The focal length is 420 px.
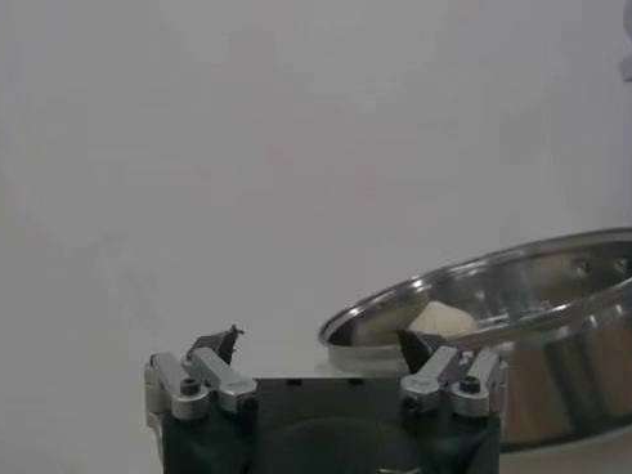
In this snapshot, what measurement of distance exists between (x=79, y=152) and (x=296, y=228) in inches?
13.20

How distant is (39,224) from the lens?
0.580 m

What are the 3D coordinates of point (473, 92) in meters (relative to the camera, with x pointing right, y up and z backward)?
(0.263, 0.242, -0.721)

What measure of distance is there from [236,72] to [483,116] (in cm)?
41.4

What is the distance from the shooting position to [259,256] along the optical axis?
25.33 inches

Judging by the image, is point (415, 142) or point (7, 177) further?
point (415, 142)

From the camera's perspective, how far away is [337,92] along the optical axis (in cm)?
67.3

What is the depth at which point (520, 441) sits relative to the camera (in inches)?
9.62

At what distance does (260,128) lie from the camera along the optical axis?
647 mm

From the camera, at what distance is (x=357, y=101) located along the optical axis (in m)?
0.679

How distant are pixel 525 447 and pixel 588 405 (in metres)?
0.042

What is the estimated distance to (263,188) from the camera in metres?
0.647

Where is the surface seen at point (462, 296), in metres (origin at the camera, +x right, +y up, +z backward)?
(0.167, -0.068, -0.491)

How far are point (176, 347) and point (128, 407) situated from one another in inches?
4.39

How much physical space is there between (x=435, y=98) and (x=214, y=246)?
0.432 meters

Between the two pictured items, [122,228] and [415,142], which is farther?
[415,142]

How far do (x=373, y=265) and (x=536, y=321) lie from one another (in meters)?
0.439

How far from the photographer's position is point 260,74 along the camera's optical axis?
648 mm

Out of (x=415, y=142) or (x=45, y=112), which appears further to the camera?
(x=415, y=142)

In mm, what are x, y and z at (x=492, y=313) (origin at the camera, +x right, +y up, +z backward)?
(197, -86, -482)

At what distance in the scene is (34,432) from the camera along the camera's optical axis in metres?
0.579
